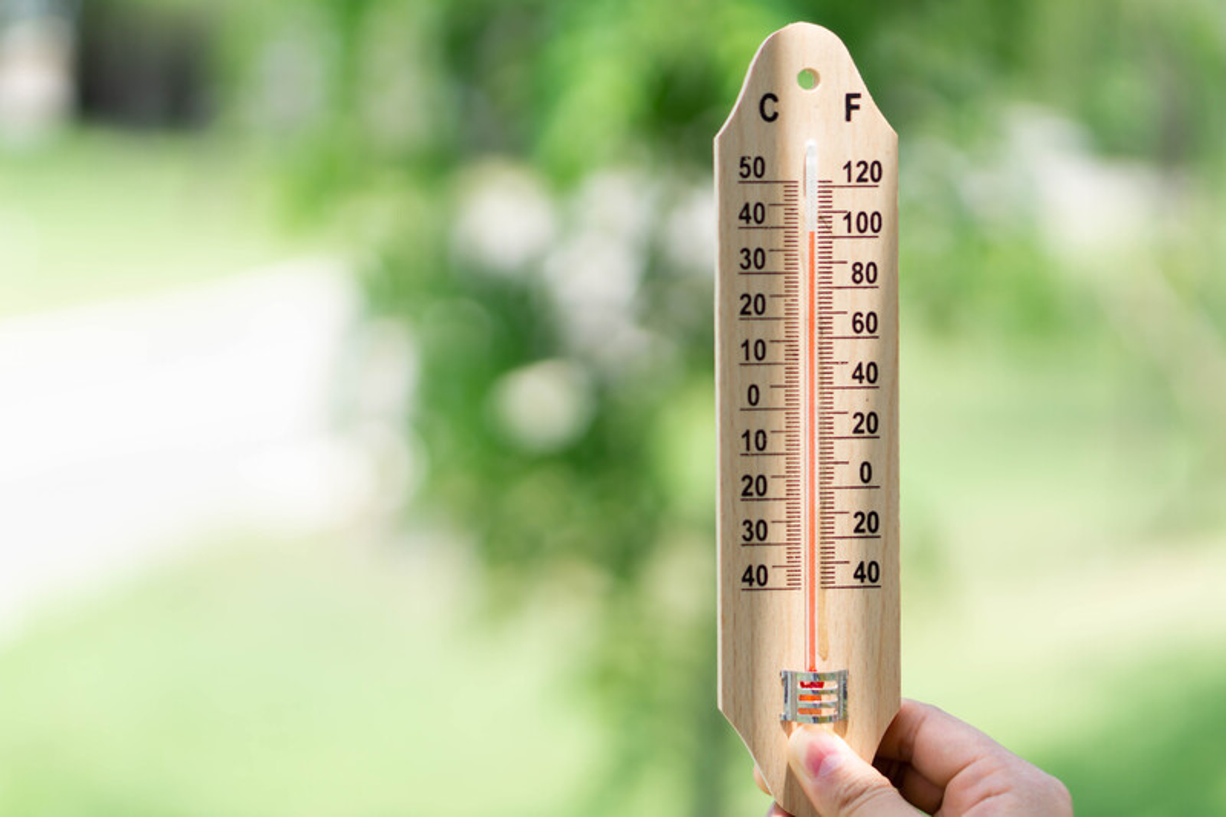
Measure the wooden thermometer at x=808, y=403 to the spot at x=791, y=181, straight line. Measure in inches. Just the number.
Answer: 2.2
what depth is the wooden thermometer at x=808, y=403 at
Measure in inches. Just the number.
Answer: 17.8
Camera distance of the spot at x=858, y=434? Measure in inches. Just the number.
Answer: 17.8
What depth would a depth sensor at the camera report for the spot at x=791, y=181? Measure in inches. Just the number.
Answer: 17.6
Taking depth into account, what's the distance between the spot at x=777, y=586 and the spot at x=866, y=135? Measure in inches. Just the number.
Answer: 4.6
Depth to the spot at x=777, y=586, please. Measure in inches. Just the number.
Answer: 17.7
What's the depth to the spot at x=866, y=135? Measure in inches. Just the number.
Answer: 17.7
